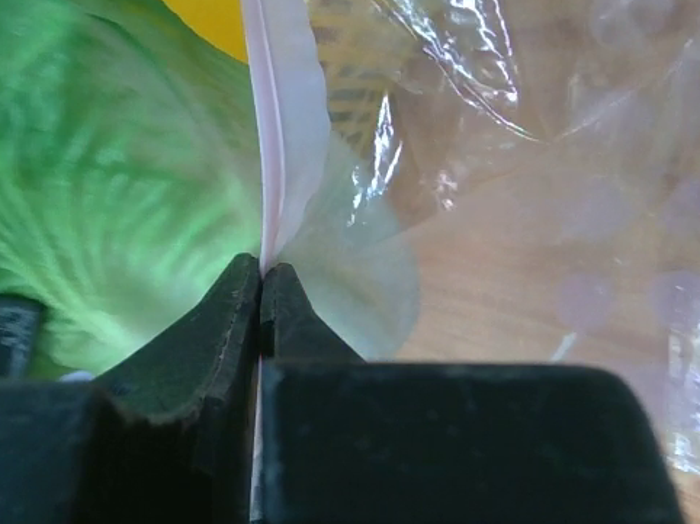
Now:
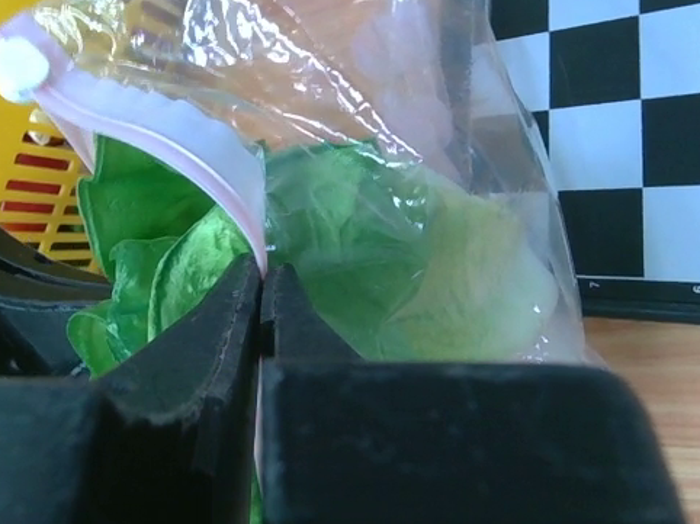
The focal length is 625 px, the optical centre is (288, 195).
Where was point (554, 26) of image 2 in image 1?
out of view
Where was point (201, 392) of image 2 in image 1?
on the gripper
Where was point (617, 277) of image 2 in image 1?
out of view
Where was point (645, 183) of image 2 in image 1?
out of view
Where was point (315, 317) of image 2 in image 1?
on the gripper
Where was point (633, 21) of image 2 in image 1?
out of view
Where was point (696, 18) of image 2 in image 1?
out of view
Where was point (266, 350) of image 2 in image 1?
on the gripper
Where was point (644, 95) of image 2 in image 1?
out of view
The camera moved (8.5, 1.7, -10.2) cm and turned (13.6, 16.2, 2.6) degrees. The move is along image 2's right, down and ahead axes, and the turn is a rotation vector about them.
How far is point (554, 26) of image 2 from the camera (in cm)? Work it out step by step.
In image 1: out of view, so can't triangulate
Depth ~ 27.2 cm
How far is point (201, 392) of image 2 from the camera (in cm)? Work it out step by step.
In image 1: it moves with the camera, so can't triangulate
Depth ~ 7.2 cm
